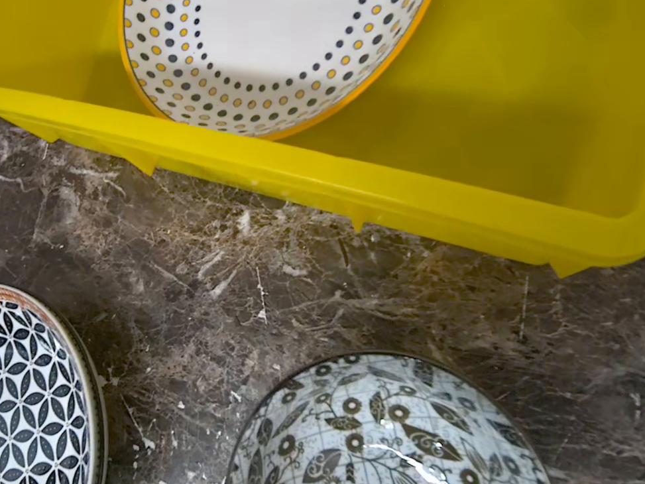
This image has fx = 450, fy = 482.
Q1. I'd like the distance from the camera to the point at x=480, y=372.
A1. The camera is 24.4cm from the point at x=480, y=372.

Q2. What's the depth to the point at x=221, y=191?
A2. Roughly 29.8cm.

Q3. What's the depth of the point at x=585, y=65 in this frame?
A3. Its depth is about 26.2cm.

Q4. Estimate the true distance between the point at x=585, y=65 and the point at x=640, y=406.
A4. It's about 15.9cm.

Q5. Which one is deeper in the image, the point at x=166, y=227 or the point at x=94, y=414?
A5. The point at x=166, y=227 is the more distant one.

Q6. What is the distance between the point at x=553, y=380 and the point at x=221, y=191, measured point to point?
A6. That's roughly 21.4cm.

